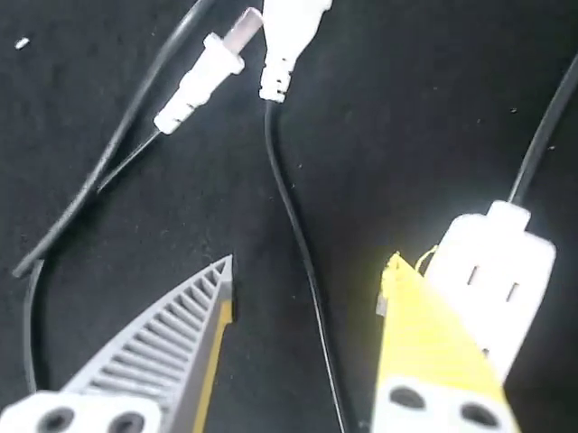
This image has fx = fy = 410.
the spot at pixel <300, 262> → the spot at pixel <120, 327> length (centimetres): 7
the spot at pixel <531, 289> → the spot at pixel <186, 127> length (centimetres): 13
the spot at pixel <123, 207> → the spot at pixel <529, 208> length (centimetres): 14
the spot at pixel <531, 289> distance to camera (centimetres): 12
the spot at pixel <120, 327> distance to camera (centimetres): 15
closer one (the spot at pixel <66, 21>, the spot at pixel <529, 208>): spot at pixel <529, 208>
